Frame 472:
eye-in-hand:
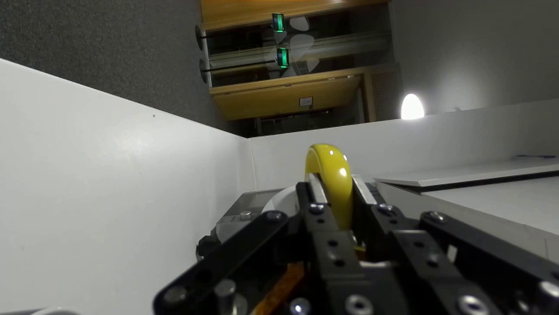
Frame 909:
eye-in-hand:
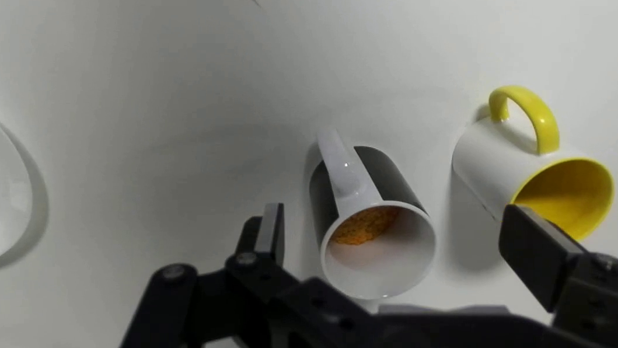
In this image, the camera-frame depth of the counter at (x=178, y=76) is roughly 0.3 m.
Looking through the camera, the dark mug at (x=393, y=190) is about 0.3 m away.
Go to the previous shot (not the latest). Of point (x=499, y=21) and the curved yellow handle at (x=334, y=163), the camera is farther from point (x=499, y=21).
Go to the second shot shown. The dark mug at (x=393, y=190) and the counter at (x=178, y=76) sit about 0.2 m from each other.
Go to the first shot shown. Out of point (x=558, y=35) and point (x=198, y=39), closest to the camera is point (x=558, y=35).
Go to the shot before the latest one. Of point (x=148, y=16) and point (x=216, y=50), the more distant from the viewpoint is point (x=216, y=50).
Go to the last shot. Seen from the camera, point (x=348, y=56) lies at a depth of 0.3 m.
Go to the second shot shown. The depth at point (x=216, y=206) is 0.4 m.
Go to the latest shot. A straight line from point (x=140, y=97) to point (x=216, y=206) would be 0.1 m long.
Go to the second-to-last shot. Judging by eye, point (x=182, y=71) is 3.3 m from the camera.
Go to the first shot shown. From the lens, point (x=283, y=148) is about 1.6 m away.
